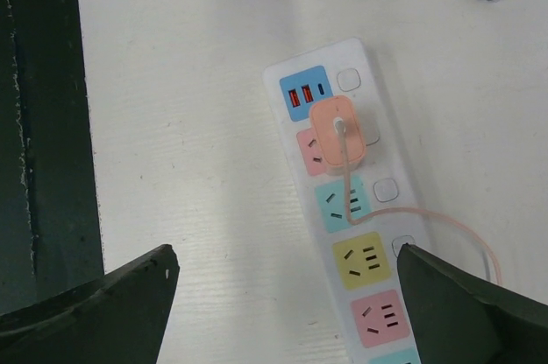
Q1. If this photo were flipped top-to-bottom, on which side of centre would the socket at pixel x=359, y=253 be: right or left?
A1. Right.

Q2. Nudging the socket so it sits further from the image's vertical centre line means moving it which way, right or left?
A2. Right.

Q3. If the robot collected items in top-down order as shown in the photo, which of the socket or the plug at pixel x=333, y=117 would be collected later?
A3. The socket.

